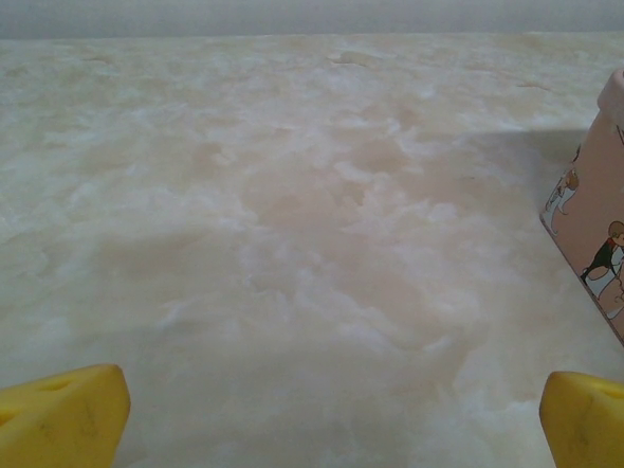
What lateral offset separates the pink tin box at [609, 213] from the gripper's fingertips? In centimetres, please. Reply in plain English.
The TCP must translate sideways to align with the pink tin box at [609, 213], by 12.4 centimeters right.
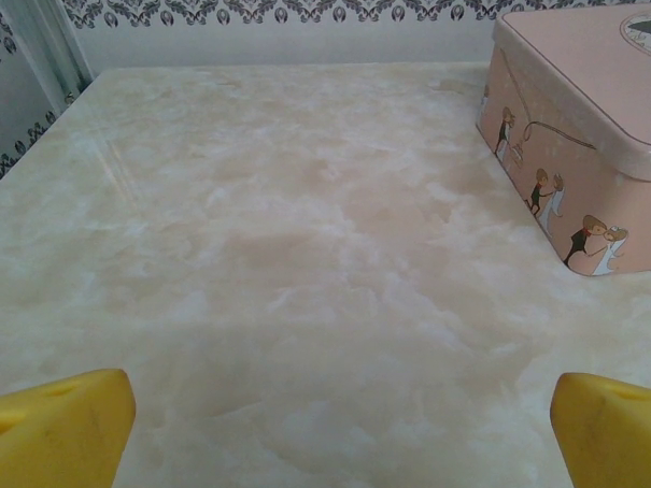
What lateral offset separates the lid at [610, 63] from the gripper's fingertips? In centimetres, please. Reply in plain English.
The TCP must translate sideways to align with the lid at [610, 63], by 15.2 centimeters right.
